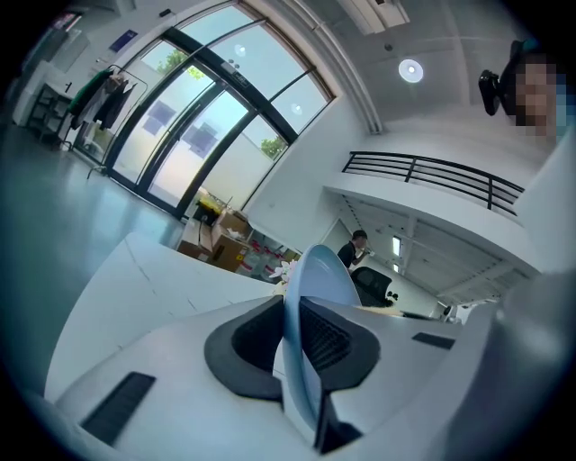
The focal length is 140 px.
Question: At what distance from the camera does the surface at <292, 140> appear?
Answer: Roughly 2.54 m from the viewpoint.

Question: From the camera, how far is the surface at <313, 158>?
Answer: The surface at <313, 158> sits about 2.70 m away.

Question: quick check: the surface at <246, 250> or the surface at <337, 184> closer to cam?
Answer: That's the surface at <246, 250>.

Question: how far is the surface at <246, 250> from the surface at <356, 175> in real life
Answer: Just about 2.60 m.

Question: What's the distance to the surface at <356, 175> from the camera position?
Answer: The camera is 2.57 m from the surface at <356, 175>.

